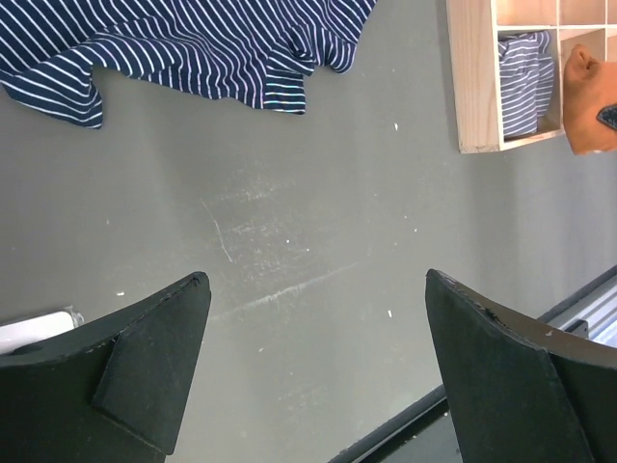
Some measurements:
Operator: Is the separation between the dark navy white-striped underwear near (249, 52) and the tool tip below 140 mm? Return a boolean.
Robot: false
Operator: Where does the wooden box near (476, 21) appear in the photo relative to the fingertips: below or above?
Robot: above
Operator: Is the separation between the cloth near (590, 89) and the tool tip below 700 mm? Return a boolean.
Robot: true
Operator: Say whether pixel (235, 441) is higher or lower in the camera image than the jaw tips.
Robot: lower
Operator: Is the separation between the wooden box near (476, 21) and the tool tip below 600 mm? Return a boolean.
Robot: true
